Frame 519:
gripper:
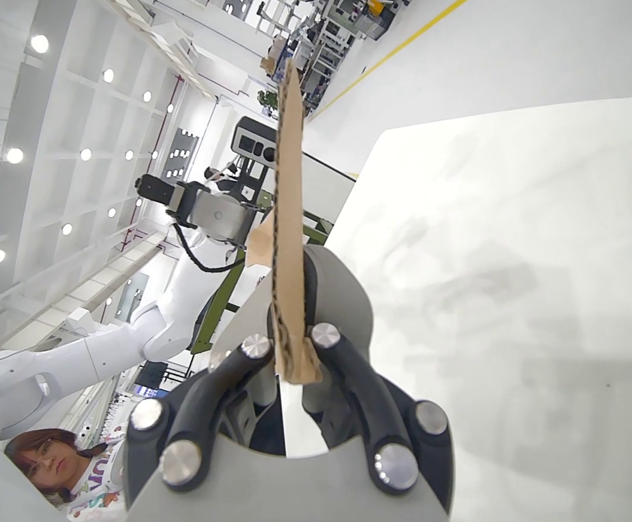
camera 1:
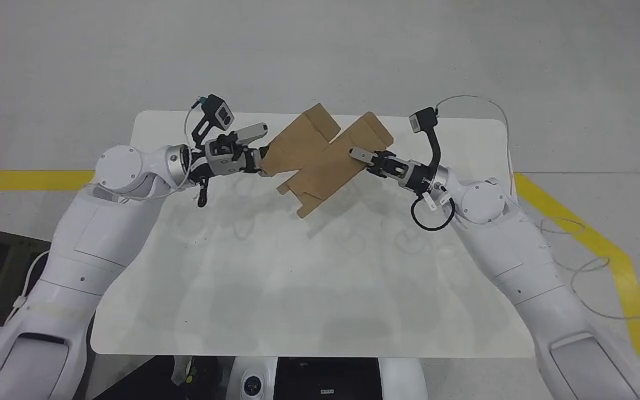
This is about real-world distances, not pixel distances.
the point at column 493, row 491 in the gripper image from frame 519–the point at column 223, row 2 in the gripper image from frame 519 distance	259 inches.
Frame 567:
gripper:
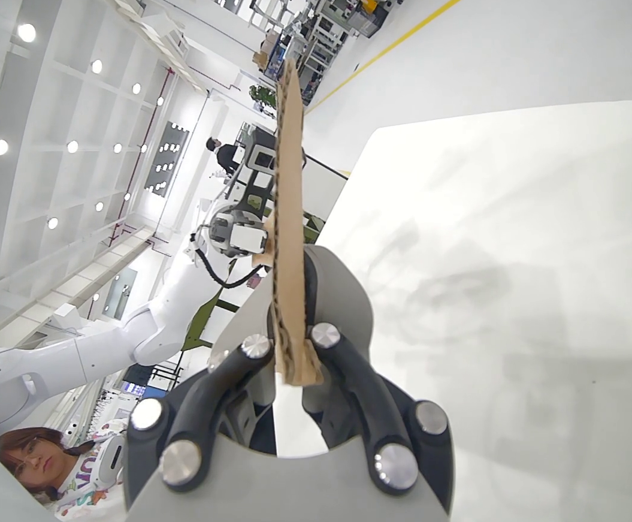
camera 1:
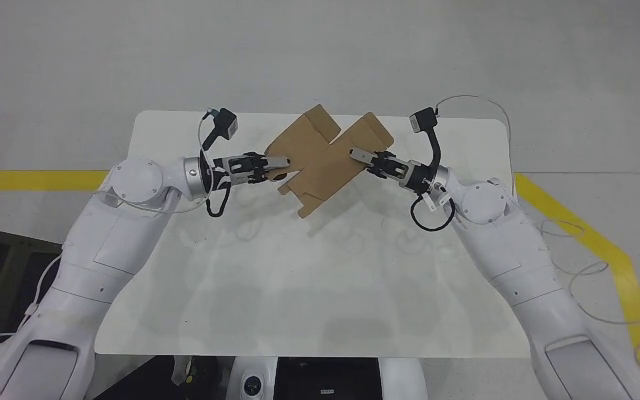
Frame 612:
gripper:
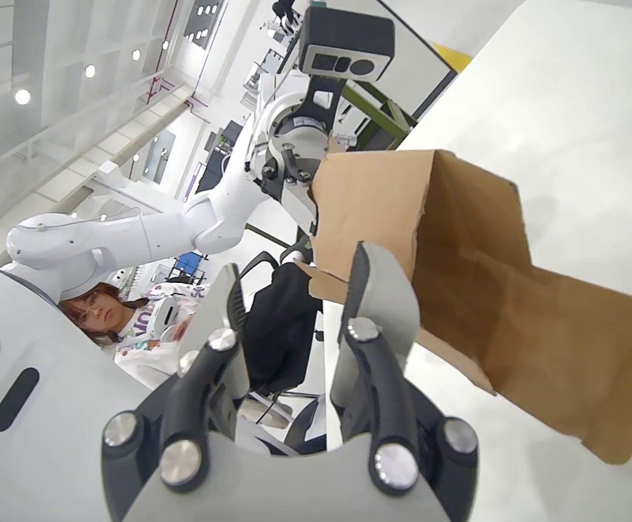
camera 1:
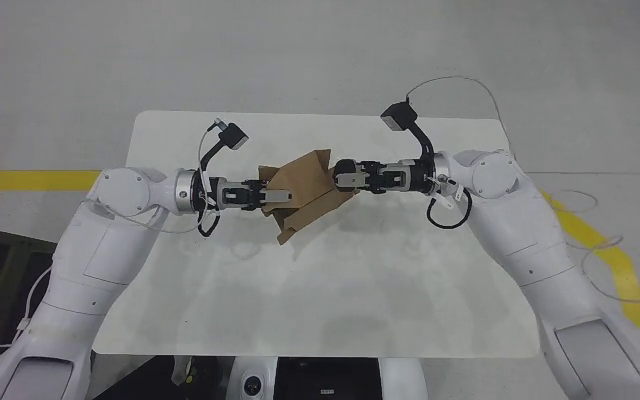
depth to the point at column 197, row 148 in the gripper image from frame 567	227 inches.
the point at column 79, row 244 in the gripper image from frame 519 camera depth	211 inches.
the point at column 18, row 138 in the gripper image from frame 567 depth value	128 inches.
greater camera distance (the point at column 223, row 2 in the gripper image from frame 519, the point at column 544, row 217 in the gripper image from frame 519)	The point at column 223, row 2 in the gripper image from frame 519.
